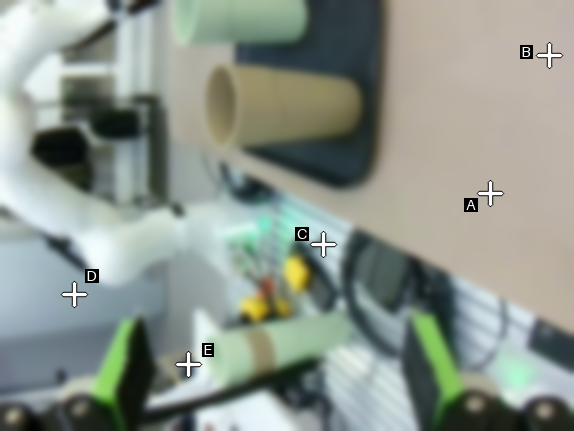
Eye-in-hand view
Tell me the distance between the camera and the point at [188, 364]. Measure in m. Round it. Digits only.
3.56
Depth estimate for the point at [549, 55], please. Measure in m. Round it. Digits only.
0.31
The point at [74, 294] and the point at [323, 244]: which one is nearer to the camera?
point at [323, 244]
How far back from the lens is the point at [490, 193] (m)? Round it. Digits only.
0.38
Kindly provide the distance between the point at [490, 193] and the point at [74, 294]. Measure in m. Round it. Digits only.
4.25
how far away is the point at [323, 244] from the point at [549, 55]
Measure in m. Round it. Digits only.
0.59
